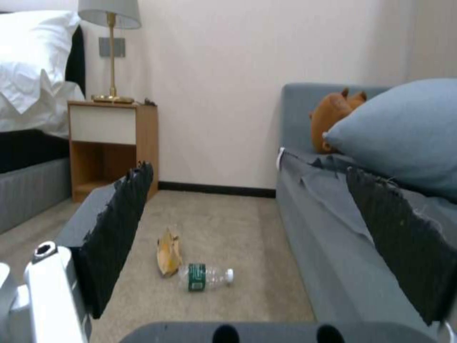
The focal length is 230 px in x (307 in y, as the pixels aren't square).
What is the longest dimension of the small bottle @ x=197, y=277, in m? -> Around 0.193 m, longest side.
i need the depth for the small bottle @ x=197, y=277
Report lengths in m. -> 0.743 m or so.
